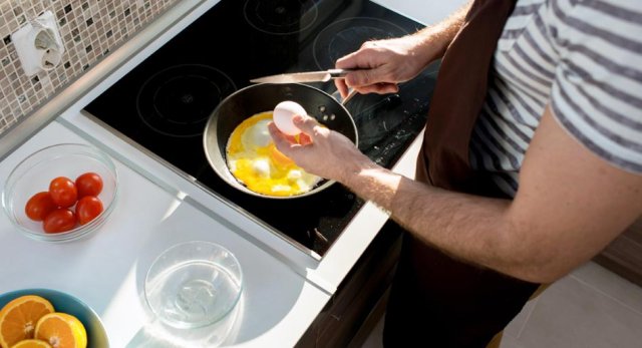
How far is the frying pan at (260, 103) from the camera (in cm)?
117.9
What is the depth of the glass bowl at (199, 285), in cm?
98.4
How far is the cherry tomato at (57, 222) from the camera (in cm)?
98.3
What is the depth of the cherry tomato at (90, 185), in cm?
103.0
